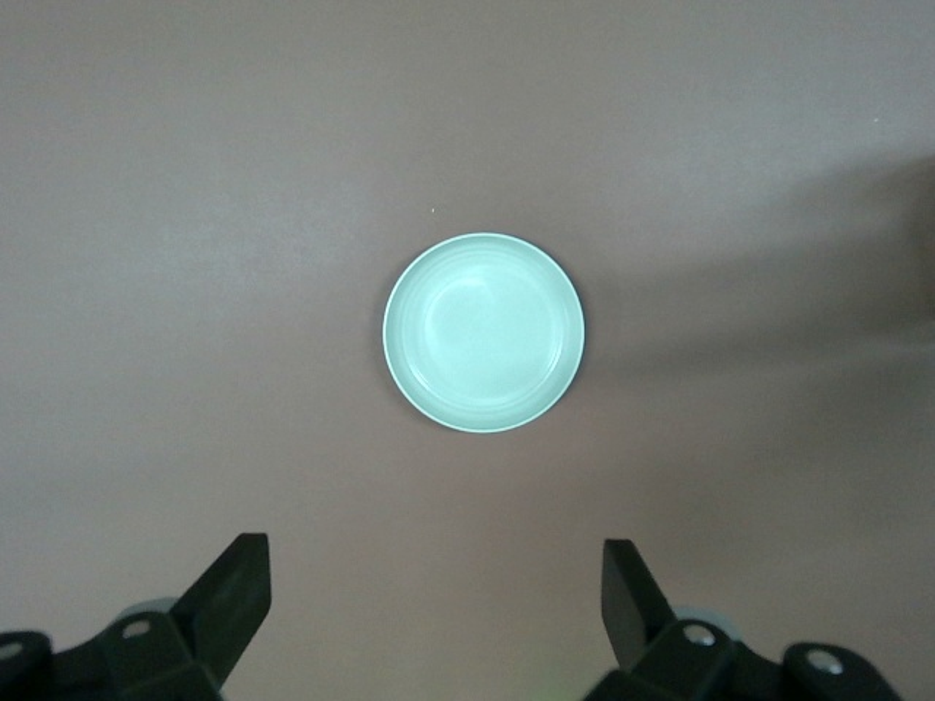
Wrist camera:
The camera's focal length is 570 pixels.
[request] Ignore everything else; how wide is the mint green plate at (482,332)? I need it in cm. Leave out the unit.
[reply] 19
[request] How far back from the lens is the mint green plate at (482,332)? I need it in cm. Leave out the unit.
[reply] 54
